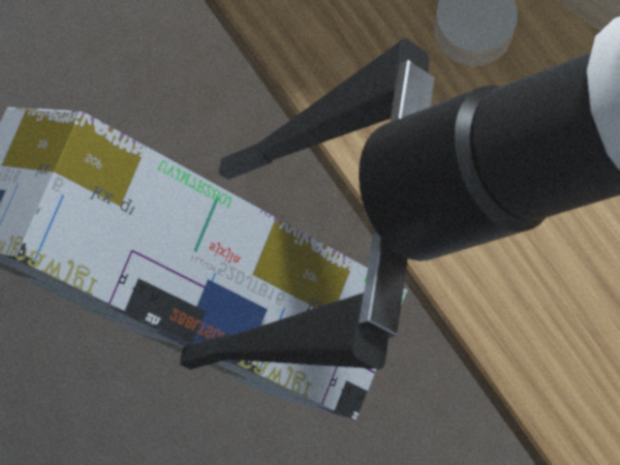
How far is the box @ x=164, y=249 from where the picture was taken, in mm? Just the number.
737

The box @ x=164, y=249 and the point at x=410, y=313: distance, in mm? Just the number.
951

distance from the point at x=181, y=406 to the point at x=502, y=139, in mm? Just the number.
1066

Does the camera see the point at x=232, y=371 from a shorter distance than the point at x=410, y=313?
Yep.

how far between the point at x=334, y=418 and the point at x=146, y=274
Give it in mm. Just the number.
928

